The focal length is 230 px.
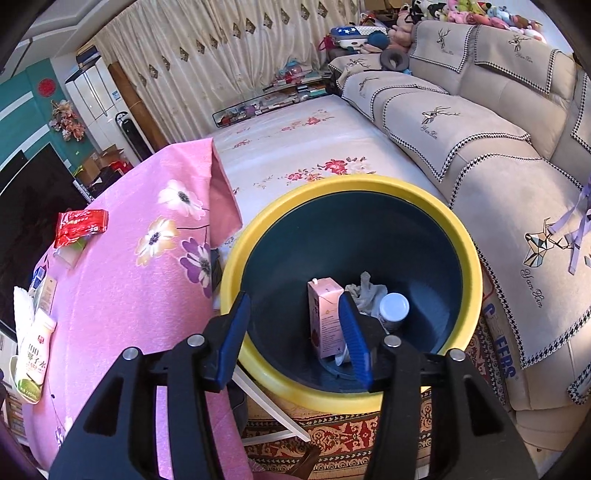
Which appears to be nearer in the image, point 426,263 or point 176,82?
point 426,263

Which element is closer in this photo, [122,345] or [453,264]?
[122,345]

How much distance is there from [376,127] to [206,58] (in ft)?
6.89

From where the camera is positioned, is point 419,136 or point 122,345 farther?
point 419,136

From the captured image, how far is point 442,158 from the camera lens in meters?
0.64

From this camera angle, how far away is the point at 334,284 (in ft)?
1.06

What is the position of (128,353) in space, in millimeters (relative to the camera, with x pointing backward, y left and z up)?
(-61, 62, -42)

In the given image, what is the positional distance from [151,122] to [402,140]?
271.9 cm

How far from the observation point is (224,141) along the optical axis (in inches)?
71.59

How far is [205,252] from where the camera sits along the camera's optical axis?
247mm

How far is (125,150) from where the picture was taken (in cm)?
184.2

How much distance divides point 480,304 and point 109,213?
0.52 m

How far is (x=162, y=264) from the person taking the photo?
18.4 cm

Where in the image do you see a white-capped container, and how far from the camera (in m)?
(394,308), 0.305 m

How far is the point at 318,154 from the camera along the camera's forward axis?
1223 millimetres

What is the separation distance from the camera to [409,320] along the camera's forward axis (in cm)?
29.7

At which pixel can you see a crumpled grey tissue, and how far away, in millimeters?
[366,292], 356 millimeters

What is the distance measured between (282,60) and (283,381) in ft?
9.31

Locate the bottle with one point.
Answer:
(31, 362)

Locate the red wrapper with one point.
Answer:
[81, 227]

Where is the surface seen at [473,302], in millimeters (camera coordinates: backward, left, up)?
(-128, -136, -46)

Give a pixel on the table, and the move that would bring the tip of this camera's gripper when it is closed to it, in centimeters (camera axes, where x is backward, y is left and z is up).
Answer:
(148, 295), offset (-3.5, 12.7, -1.1)

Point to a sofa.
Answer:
(499, 148)
